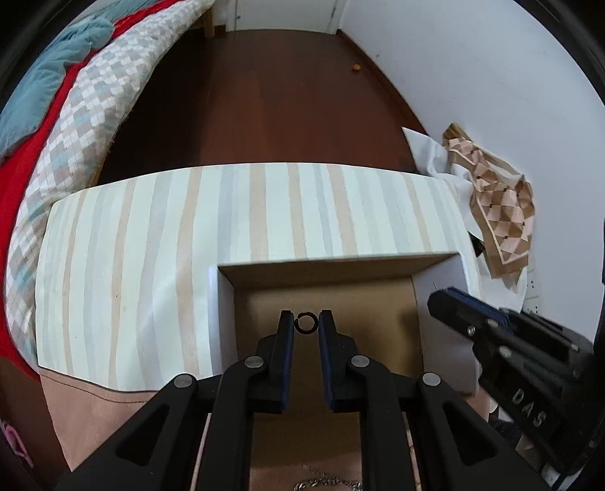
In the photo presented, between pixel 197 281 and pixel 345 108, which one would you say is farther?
pixel 345 108

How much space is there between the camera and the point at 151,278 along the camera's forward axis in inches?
6.76

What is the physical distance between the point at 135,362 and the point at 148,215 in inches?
5.45

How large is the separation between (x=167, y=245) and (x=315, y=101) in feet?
3.48

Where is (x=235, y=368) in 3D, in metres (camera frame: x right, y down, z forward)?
(-0.026, 0.041, 0.076)

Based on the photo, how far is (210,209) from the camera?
200mm

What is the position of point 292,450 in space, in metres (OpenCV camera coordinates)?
(-0.010, 0.170, 0.150)

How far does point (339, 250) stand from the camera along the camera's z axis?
0.21 m

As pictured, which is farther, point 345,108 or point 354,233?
point 345,108

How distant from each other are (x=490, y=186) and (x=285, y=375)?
0.83 meters

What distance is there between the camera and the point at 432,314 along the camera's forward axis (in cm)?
13.0

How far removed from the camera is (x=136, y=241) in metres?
0.18

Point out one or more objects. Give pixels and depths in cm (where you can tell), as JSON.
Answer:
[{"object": "small black ring", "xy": [306, 323]}, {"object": "open cardboard box", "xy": [325, 302], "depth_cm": 19.5}]

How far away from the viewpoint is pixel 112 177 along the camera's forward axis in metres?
0.64

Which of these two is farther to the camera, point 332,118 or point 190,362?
point 332,118

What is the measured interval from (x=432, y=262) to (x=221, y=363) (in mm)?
169

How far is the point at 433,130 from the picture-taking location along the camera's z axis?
841 mm

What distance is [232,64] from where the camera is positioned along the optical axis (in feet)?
3.13
